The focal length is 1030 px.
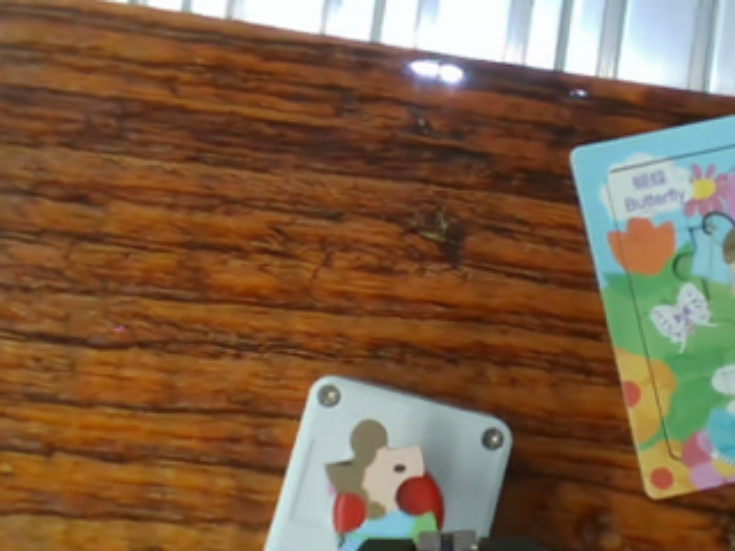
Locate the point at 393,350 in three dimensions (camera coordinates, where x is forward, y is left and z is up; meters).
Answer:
(0.424, -0.011, -0.030)

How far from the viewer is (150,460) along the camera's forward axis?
422mm

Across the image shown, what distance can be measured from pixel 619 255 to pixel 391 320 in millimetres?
98

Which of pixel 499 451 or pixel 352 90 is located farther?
pixel 352 90

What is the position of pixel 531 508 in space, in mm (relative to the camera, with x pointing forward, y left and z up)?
(416, -66, -94)

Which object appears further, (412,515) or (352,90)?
(352,90)

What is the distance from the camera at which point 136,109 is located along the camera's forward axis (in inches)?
17.19

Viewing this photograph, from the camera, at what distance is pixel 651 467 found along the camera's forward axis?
0.412 metres

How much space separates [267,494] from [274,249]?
0.323 feet

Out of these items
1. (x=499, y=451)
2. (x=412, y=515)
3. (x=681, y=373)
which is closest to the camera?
(x=412, y=515)

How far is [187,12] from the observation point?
441 millimetres

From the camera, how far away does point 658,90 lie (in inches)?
17.01

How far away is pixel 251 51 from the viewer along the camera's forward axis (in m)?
0.438

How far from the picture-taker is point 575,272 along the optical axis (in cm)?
42.5

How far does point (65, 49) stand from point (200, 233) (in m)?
0.094

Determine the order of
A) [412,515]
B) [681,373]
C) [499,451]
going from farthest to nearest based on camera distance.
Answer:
[681,373], [499,451], [412,515]

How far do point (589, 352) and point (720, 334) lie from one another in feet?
0.179

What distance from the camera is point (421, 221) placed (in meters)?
0.429

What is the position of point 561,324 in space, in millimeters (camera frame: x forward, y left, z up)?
(423, -80, -20)

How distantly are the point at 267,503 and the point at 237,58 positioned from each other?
18.2 centimetres

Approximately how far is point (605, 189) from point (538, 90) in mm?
51

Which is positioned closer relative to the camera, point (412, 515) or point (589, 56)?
point (412, 515)

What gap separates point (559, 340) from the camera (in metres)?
0.423
